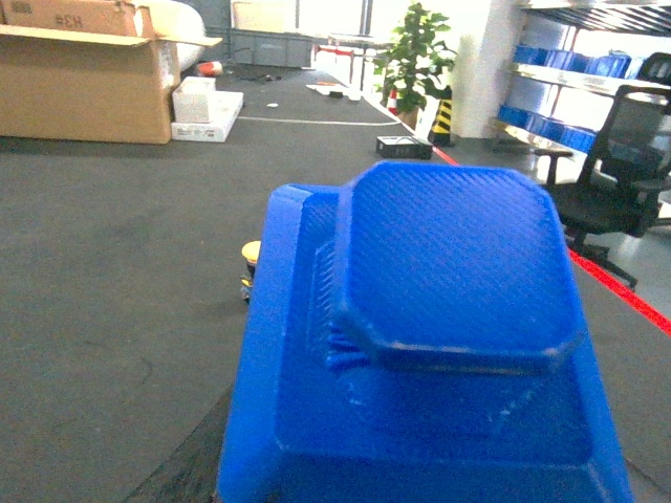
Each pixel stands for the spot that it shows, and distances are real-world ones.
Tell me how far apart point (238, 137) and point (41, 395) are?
3.147 ft

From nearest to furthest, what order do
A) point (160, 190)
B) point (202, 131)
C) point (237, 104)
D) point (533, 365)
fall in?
point (533, 365), point (160, 190), point (202, 131), point (237, 104)

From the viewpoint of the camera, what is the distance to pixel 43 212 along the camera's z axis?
0.73 m

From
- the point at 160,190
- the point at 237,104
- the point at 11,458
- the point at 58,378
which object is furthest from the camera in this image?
the point at 237,104

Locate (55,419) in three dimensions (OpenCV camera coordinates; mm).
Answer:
(-258, 140, 373)

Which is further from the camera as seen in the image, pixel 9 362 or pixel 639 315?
pixel 639 315

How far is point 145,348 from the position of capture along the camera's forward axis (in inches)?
18.02

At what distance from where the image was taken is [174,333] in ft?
1.58

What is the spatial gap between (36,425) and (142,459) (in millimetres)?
105

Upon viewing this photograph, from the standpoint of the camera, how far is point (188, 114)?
112.4cm

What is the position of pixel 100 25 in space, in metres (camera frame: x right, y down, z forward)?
(-0.568, -0.546, 0.970)

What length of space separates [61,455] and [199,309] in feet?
0.70

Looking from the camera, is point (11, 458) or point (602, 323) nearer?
point (11, 458)

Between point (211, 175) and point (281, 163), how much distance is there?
0.606 feet

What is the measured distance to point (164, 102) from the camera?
3.486 feet

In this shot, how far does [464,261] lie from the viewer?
0.209ft

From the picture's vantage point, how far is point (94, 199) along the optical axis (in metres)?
0.79

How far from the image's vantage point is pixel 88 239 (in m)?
0.66

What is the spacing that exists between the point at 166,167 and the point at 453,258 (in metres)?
1.03

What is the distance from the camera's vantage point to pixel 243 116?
1.45m

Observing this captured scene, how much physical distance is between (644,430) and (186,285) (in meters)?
0.55

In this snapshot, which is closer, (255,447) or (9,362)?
(255,447)

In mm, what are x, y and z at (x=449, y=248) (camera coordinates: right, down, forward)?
(16, -2, 64)
